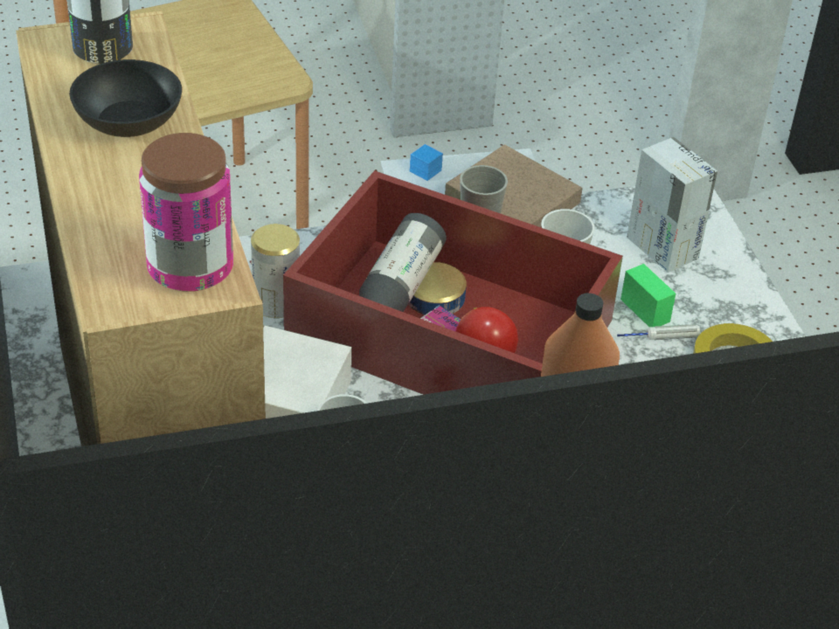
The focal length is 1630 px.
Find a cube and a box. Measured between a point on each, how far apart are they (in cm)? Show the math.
Cube: pixel (426, 162), depth ≈ 248.1 cm
Box: pixel (648, 296), depth ≈ 225.8 cm
Offset across the image ≈ 37.0 cm
Depth offset = 248.1 - 225.8 = 22.3 cm
Total distance = sqrt(offset across the image^2 + depth offset^2) = sqrt(37.0^2 + 22.3^2) = 43.2 cm
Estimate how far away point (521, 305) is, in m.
2.300
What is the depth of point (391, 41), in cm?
402.0
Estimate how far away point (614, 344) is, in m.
1.891
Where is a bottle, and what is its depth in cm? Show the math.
Pixel: (404, 262)
Opposite edges: (384, 250), (425, 274)
Size in the image = sqrt((425 - 384)^2 + (274 - 250)^2) = 48 px
Actual size ≈ 6.6 cm
Distance = focal length * actual size / size in the image = 1630 * 6.6 / 48 = 224.1 cm
